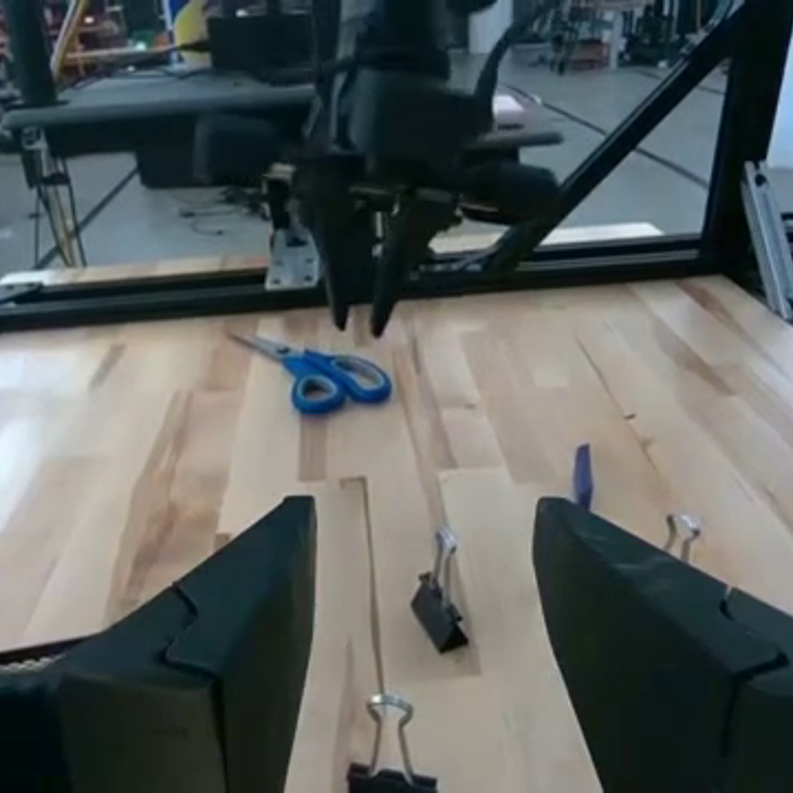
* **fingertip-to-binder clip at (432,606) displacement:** 1 inch right, then 6 inches down, then 7 inches forward
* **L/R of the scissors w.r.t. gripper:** left
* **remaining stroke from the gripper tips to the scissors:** 17 inches
